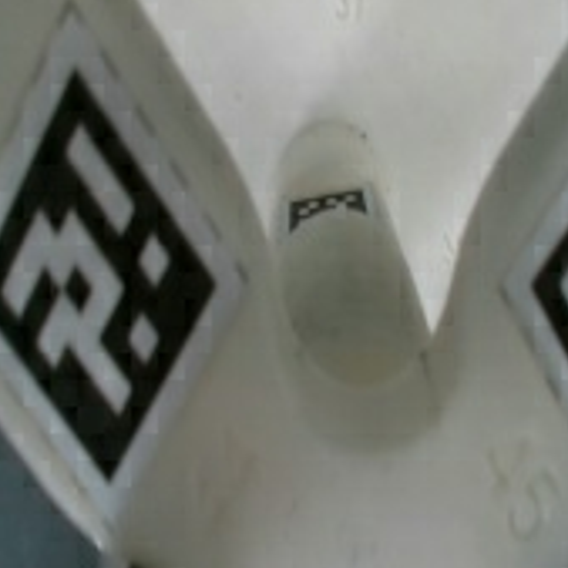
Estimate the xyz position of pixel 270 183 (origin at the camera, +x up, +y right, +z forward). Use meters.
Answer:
(0.018, -0.004, 0.171)

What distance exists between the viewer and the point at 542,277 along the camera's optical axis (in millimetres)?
59

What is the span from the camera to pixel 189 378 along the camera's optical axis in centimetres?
6.5

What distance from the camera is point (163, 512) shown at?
69 millimetres

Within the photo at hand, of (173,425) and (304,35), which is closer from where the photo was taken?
(173,425)

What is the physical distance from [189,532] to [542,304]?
46 millimetres

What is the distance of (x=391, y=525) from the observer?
6.8 centimetres

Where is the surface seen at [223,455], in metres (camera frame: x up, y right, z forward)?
(-0.012, -0.008, 0.067)

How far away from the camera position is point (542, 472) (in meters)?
0.07

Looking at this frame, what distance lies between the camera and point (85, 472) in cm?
6.7

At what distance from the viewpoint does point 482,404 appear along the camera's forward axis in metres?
0.06

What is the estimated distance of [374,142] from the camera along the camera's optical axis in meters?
0.17

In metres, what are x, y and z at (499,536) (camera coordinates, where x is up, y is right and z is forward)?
(-0.019, 0.028, 0.068)

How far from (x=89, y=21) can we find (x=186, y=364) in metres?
0.02

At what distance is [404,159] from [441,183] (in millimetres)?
13

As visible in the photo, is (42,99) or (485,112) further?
(485,112)

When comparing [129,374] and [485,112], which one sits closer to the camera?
[129,374]

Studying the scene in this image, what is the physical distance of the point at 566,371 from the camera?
0.06 metres

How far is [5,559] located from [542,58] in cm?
22.3

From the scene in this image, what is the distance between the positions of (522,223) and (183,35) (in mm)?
125

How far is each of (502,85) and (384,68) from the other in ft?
0.12
